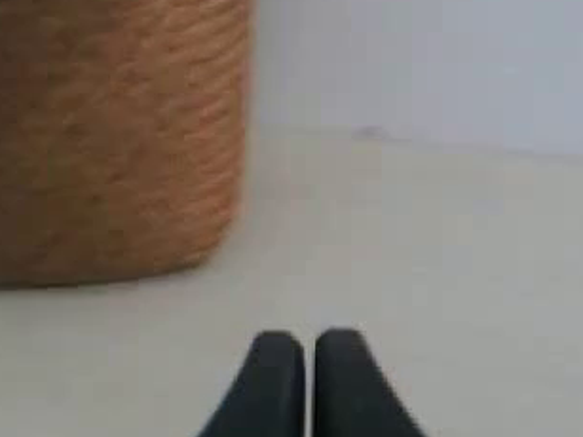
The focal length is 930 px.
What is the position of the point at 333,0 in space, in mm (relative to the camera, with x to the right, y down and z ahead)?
(30, -156, 660)

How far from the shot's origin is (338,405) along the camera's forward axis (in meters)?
0.097

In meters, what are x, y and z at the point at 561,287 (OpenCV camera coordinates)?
(0.153, 0.039, 0.534)

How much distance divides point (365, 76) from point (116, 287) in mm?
246

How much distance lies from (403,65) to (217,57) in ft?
0.630

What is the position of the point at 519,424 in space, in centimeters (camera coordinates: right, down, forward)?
(10.6, 9.5, 44.2)

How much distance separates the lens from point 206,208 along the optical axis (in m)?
0.558

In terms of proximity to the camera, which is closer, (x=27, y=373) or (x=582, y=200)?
(x=27, y=373)

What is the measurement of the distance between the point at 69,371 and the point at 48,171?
0.107 metres

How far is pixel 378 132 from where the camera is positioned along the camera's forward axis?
705 mm

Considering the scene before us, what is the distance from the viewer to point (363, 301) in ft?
1.759

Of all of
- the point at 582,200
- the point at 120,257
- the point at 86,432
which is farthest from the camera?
the point at 582,200

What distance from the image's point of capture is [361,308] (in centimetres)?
52.9

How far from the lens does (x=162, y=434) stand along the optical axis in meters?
0.454

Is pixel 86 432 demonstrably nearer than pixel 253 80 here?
Yes

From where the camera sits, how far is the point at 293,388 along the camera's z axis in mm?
101

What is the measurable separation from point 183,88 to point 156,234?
0.090 metres

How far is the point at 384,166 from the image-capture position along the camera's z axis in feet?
2.244

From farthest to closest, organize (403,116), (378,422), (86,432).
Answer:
1. (403,116)
2. (86,432)
3. (378,422)

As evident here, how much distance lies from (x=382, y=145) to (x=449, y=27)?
113mm

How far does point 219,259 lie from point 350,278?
0.278 ft

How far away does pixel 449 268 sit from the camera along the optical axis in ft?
1.834

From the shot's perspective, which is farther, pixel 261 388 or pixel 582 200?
pixel 582 200
